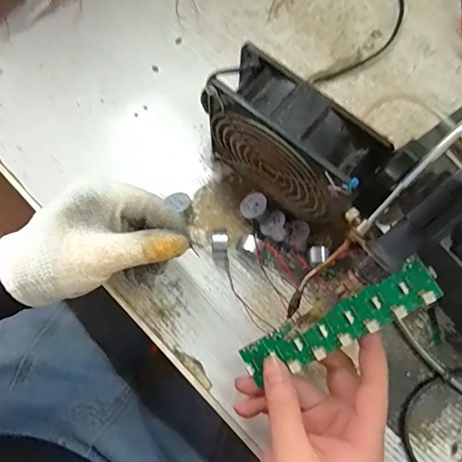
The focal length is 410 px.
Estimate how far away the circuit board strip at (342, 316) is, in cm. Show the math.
Endpoints: (247, 369), (432, 274)
Physical size ≈ 14.2 cm
Size in pixels = √((432 − 247)² + (369 − 274)²) = 208 px
Distance from the camera = focal length × physical size ÷ size in pixels = 410 × 14.2 ÷ 208 = 28.0 cm
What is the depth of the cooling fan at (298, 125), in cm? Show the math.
Endpoints: (208, 76), (383, 198)
Physical size ≈ 16.3 cm
Size in pixels = √((383 − 208)² + (198 − 76)²) = 213 px
Distance from the camera = focal length × physical size ÷ size in pixels = 410 × 16.3 ÷ 213 = 31.4 cm
